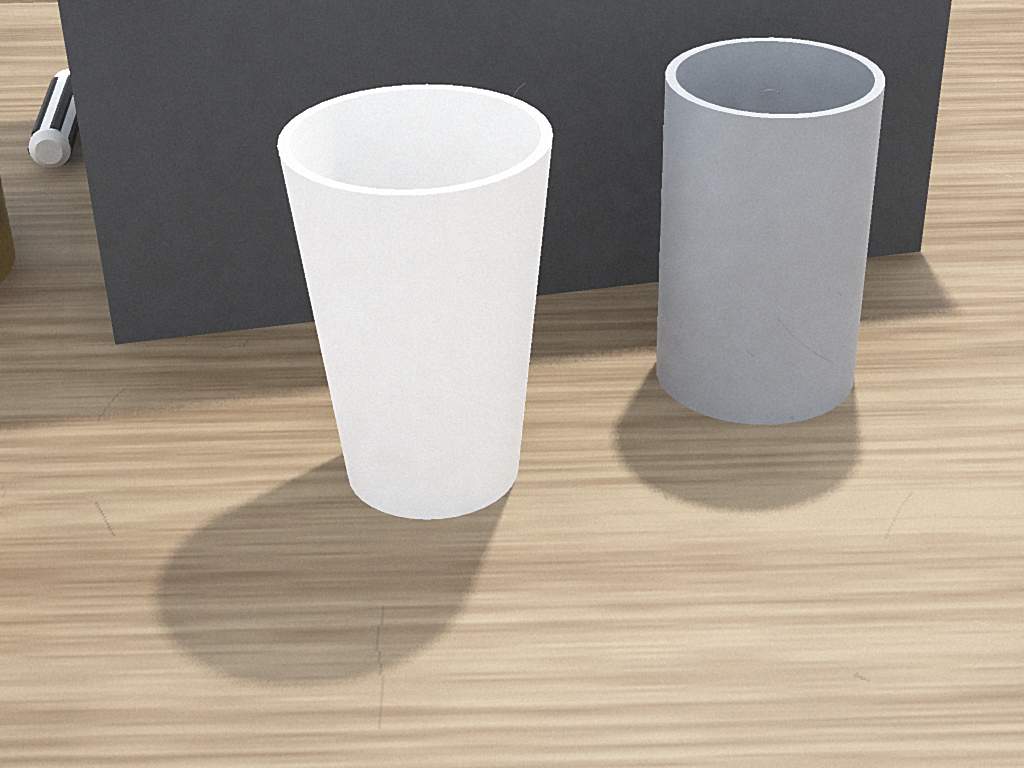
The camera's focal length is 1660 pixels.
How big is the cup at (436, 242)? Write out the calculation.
Physical span ≈ 12.5 cm
Endpoints: (403, 86), (491, 502)
Apparent span = √((491 - 403)² + (502 - 86)²) = 425 px
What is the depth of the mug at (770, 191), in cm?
52.9
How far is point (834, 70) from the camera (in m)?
0.52
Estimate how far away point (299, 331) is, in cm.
58.7
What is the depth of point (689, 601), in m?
0.46
